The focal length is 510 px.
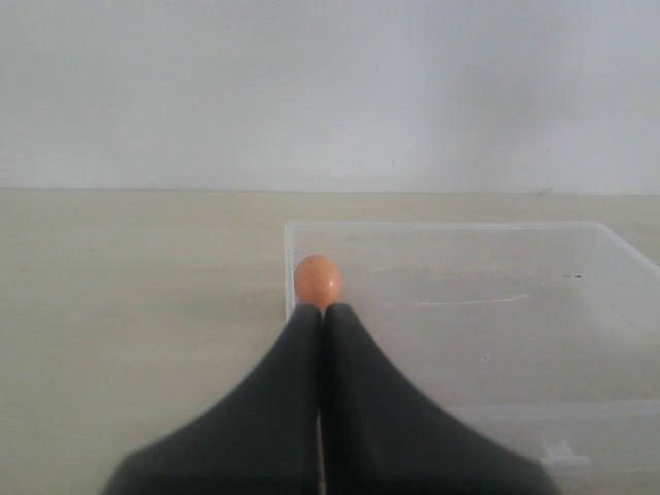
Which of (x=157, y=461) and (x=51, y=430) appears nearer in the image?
(x=157, y=461)

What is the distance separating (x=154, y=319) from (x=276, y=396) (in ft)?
1.312

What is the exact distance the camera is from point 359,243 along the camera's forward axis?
0.508 meters

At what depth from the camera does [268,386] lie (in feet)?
0.258

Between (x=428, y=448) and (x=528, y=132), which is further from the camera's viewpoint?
(x=528, y=132)

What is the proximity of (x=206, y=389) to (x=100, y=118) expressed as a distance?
1.308ft

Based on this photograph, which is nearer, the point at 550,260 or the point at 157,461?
the point at 157,461

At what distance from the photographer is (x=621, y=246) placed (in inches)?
19.56

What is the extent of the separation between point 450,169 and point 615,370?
13.26 inches

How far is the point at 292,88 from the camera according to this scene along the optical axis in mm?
611

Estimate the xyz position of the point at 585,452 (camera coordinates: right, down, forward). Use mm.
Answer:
(169, 149, 337)

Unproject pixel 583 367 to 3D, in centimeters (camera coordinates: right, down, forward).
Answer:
(20.3, 11.4, 40.7)

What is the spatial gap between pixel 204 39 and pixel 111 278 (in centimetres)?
28.3

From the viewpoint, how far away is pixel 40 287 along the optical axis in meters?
0.483

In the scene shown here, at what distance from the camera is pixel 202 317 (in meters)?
0.449

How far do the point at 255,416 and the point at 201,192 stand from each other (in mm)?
638

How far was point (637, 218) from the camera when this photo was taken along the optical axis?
0.651 meters

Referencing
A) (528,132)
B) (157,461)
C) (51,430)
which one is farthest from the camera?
(528,132)

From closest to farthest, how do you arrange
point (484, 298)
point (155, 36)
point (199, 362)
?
point (199, 362)
point (484, 298)
point (155, 36)

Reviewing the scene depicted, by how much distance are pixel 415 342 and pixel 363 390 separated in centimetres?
36.3

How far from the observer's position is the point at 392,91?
61.7 centimetres

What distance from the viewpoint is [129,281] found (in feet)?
1.626

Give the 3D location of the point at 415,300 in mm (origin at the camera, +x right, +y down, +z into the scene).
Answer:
(82, 72, 480)
